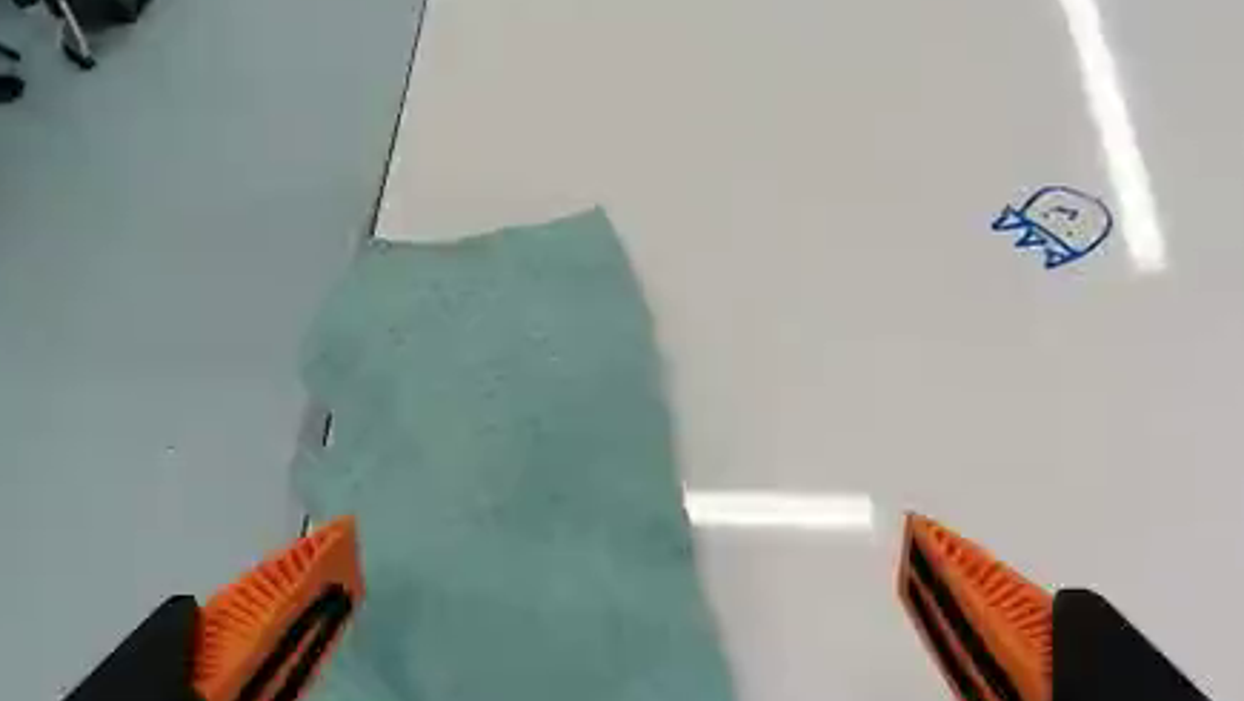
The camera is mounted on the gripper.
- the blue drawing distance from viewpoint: 29.4cm
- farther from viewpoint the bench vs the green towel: The bench
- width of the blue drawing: 3.6cm
